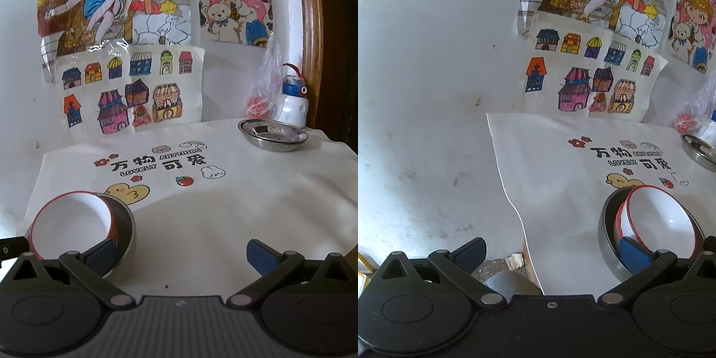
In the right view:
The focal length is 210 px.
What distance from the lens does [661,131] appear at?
53.7 cm

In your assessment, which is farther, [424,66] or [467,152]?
[467,152]

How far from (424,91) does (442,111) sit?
0.208 ft

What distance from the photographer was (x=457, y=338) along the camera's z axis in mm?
39

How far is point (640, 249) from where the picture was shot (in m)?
0.108

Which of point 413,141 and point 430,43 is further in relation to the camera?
point 413,141

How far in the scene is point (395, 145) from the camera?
1.327 ft

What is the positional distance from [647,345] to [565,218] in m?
0.200

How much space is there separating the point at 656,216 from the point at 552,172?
0.159 meters

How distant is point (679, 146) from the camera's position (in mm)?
472

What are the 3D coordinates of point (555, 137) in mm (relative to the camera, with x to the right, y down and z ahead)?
(34, -77, 383)

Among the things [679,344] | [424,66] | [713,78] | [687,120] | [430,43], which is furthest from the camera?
[687,120]

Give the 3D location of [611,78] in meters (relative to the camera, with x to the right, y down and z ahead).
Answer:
(0.183, -0.254, 0.449)

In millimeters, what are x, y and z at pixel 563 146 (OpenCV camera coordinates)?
(47, -59, 365)

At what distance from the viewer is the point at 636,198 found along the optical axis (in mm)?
182

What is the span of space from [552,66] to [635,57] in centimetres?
23.0

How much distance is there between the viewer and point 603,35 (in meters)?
0.365

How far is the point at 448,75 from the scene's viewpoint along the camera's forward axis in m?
0.353

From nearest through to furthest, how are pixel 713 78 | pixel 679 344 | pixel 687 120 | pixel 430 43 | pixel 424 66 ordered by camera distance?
pixel 679 344 → pixel 430 43 → pixel 424 66 → pixel 713 78 → pixel 687 120

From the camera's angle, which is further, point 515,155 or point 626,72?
point 626,72

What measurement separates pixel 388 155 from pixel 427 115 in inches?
5.96

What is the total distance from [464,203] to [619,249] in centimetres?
52.9

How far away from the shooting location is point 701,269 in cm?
6.4
